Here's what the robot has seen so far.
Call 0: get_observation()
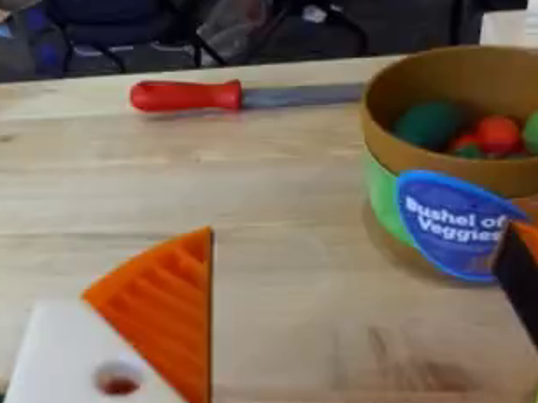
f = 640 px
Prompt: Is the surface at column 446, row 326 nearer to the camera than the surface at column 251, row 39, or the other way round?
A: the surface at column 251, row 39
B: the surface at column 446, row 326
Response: B

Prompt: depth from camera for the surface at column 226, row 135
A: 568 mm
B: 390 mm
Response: A

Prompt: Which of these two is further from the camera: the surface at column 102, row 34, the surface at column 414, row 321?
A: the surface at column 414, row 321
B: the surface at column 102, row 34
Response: B

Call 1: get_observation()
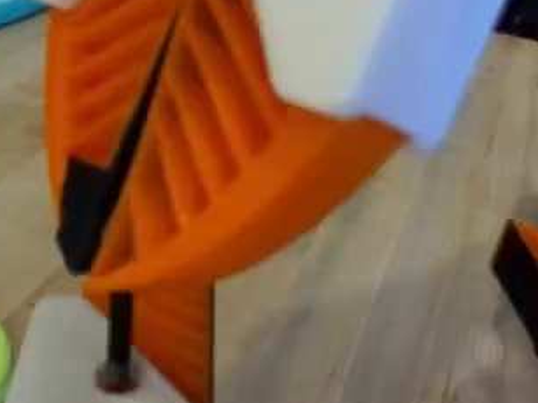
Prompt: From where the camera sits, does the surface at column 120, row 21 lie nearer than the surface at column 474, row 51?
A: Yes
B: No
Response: B

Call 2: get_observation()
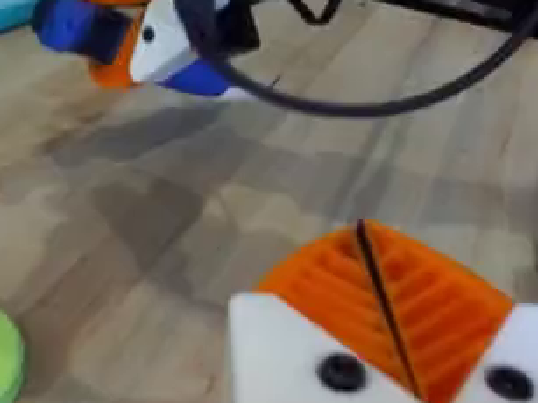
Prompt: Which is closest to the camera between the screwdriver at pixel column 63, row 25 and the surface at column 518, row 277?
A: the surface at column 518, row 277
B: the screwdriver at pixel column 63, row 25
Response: B

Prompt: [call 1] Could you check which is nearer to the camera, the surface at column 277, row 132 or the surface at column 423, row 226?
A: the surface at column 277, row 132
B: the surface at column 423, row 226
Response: A

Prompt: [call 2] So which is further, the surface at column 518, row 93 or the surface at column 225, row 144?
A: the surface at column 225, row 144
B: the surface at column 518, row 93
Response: B

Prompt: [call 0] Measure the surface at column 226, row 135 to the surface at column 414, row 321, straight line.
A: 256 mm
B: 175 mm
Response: A

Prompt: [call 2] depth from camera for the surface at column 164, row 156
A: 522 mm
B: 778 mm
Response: A

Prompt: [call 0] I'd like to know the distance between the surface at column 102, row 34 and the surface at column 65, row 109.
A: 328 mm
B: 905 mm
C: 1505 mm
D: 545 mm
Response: C

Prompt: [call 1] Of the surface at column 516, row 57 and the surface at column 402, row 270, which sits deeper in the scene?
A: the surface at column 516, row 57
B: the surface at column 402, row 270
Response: A

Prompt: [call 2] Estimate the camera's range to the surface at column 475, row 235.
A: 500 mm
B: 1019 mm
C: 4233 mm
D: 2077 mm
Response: A

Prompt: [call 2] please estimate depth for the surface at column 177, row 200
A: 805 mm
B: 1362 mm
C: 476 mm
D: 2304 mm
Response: C

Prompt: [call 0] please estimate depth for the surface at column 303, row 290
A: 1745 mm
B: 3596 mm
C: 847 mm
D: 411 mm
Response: D

